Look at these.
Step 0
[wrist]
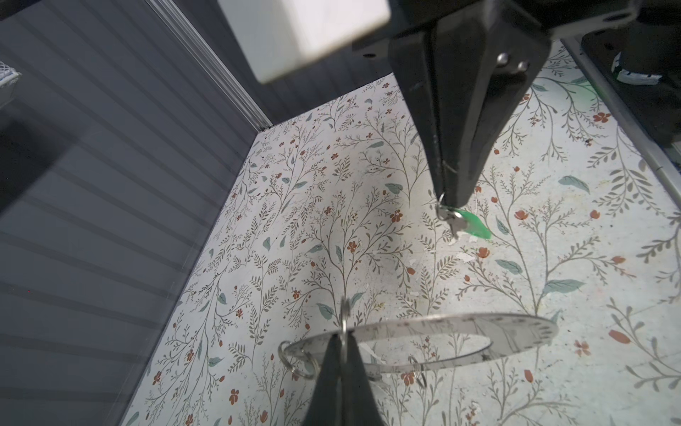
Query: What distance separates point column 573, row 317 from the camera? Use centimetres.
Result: Its depth is about 20.1 centimeters.
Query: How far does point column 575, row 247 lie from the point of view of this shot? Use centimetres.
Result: That's 22.4 centimeters.
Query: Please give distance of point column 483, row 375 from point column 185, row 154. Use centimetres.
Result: Around 68.6 centimeters.
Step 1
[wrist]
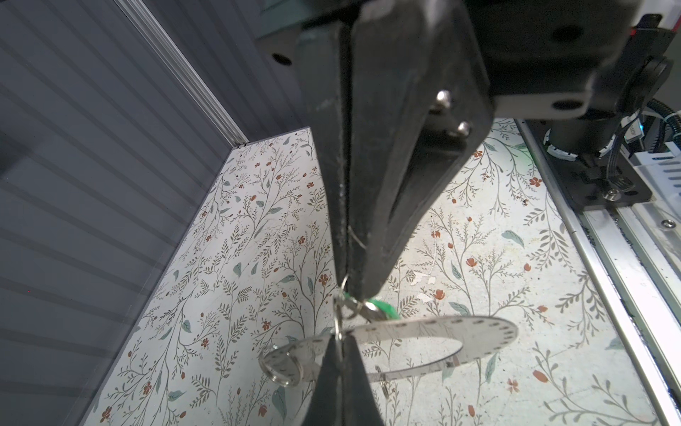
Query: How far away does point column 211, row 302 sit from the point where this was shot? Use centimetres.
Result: Roughly 42.4 centimeters from the viewpoint.
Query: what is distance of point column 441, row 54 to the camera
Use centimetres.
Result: 5.2 centimeters.
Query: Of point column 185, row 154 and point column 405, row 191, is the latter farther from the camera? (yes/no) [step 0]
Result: No
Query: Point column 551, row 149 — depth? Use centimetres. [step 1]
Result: 32.9 centimeters.
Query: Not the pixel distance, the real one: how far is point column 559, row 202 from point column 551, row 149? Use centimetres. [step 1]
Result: roughly 7.5 centimeters
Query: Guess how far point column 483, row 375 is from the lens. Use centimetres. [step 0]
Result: Its depth is about 20.9 centimeters.
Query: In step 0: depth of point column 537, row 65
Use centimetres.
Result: 11.0 centimeters, roughly.
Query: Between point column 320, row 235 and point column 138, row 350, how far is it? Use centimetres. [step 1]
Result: About 37.9 centimeters apart.
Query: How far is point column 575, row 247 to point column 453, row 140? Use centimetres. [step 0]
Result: Around 21.6 centimeters, point to point.
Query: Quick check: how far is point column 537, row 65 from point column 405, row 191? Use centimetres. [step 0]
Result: Somewhere around 24.6 centimeters.
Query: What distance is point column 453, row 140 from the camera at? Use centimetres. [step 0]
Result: That's 10.6 centimeters.
